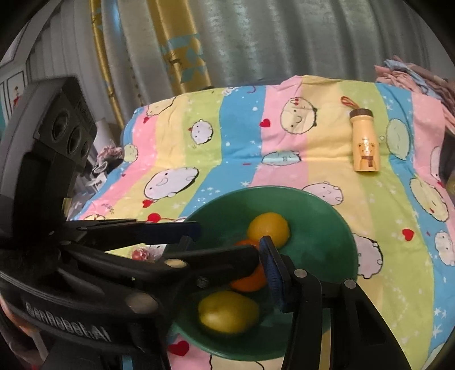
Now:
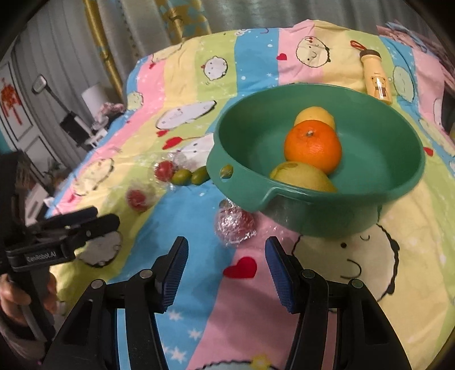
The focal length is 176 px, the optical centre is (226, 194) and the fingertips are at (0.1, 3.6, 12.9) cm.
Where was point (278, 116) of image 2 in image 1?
[238, 218]
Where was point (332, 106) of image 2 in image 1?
[292, 209]
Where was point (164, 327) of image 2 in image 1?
out of view
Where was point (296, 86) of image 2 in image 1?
[261, 189]
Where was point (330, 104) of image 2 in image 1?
[291, 207]
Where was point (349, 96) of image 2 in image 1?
[309, 203]
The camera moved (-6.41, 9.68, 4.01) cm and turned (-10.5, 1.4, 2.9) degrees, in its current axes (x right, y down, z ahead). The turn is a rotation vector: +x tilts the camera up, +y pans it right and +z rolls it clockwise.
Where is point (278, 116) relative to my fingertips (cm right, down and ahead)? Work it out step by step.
Same point in image 1: (238, 218)
Lens distortion: too large to triangulate
Estimated depth ~ 22.0 cm
Right of the camera ~ 7.4 cm
Down from the camera ~ -10.9 cm
Offset = (right, down, depth) - fingertips = (7.4, -10.9, 22.0) - (0.1, 3.6, 12.9) = (7.3, -14.5, 9.1) cm
Between the fingers? no
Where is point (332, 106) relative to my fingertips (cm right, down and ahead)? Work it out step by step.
Same point in image 1: (292, 209)
Lens distortion: too large to triangulate
Estimated depth ~ 18.7 cm
Right of the camera ~ 14.6 cm
Down from the camera ~ -12.2 cm
Offset = (right, down, depth) - fingertips = (14.6, -12.2, 18.7) - (0.1, 3.6, 12.9) = (14.5, -15.8, 5.8) cm
Between the fingers? no
